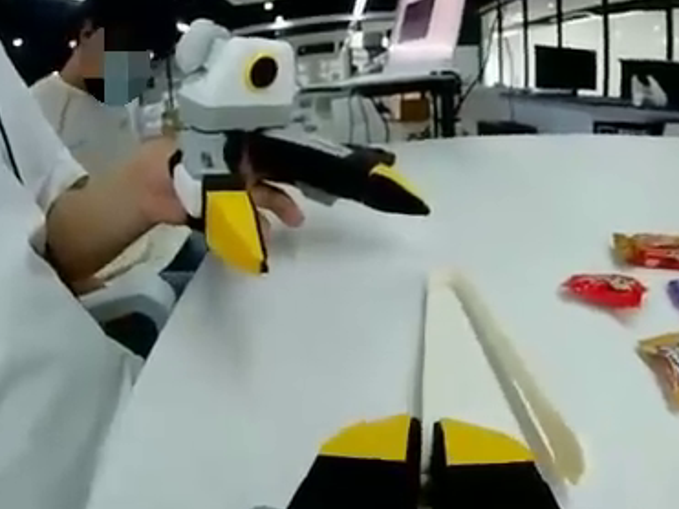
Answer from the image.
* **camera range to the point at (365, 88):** 0.710 metres
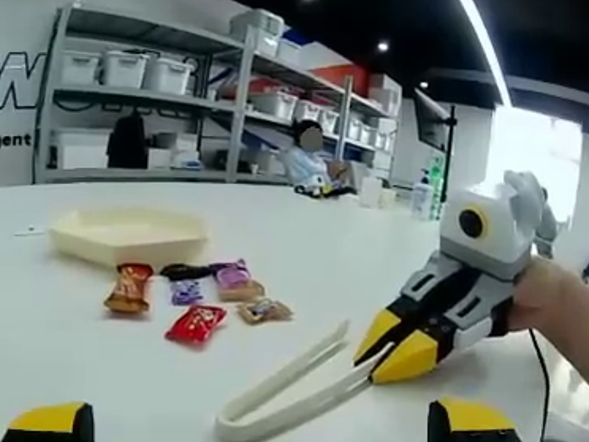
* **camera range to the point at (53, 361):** 0.153 metres
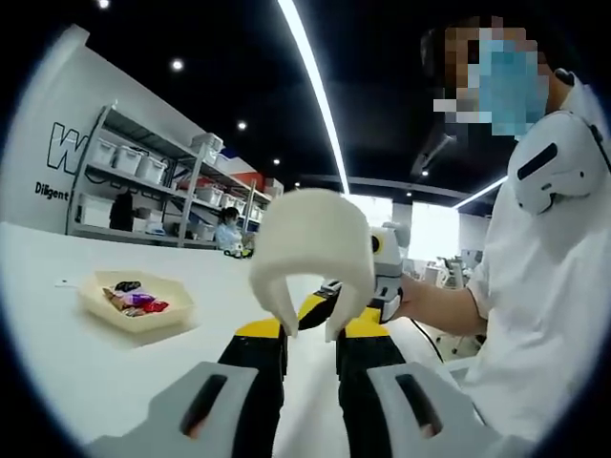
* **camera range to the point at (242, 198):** 3.936 metres
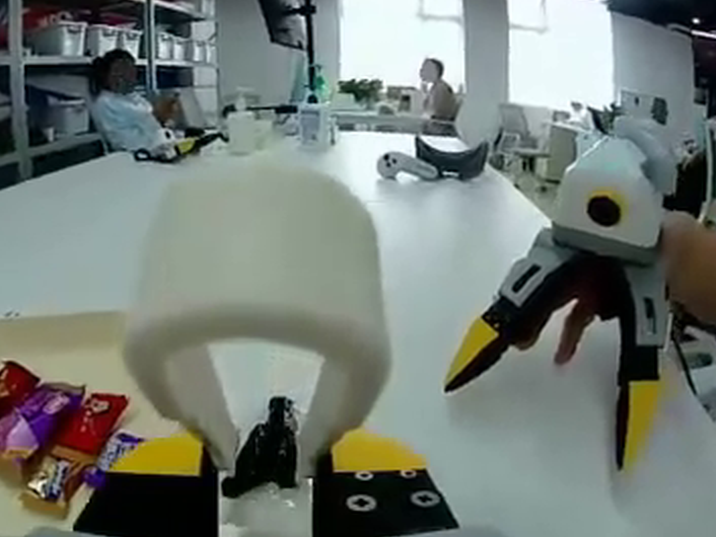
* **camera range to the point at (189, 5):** 3.616 metres
